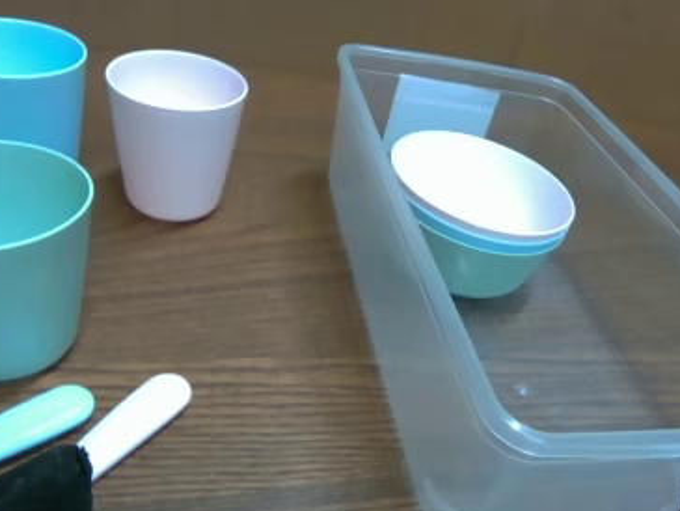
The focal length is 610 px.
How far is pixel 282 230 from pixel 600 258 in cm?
21.2

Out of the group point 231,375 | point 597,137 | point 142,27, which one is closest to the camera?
point 231,375

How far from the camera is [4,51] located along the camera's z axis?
1.196 ft

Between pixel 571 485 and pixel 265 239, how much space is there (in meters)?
0.244

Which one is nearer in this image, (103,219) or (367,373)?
(367,373)

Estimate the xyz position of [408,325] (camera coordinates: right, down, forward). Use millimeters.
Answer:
(30, 30, 260)

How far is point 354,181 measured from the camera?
14.34 inches

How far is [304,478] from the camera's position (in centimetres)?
26.5

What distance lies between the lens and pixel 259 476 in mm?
262

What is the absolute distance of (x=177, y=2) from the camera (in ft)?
1.833

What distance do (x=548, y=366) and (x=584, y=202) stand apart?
0.128m

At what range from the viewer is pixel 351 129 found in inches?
14.00

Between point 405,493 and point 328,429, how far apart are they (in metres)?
0.046

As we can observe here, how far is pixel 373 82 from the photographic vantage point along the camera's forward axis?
16.48 inches

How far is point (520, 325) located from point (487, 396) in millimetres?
194

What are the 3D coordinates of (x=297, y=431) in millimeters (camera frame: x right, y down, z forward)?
(-19, 82, 284)

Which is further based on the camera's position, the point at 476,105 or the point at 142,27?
the point at 142,27

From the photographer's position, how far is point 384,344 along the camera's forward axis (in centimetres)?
30.7

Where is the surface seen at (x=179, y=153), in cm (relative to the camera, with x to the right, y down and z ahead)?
(-8.8, -5.6, 34.4)

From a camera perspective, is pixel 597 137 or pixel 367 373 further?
pixel 597 137

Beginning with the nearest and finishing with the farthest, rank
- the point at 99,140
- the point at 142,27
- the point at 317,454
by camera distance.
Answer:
1. the point at 317,454
2. the point at 99,140
3. the point at 142,27

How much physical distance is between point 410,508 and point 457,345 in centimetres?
9.8

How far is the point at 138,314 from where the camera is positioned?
32.2 cm
